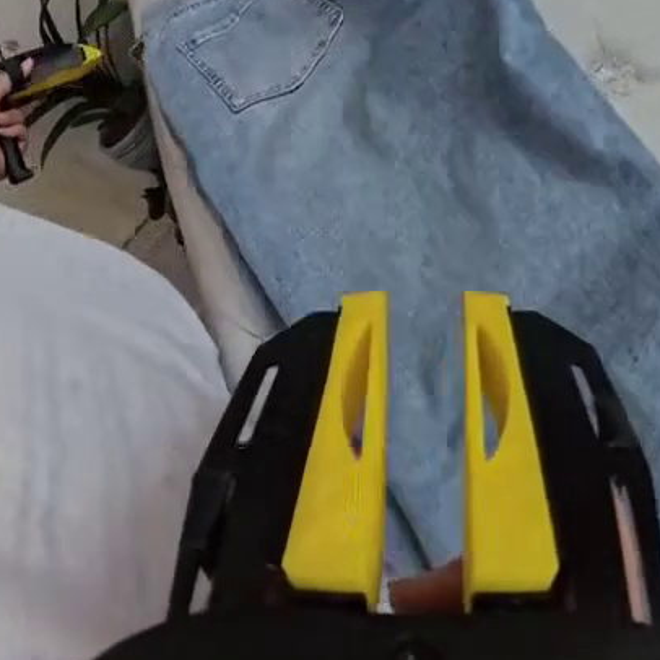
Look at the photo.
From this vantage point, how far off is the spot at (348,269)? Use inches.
About 12.7 in
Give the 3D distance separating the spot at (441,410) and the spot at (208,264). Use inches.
About 10.2 in
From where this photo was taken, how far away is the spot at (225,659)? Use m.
About 0.048 m
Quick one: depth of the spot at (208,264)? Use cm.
About 41.6 cm
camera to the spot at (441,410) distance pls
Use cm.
About 26.6 cm
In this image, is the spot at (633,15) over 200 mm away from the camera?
Yes
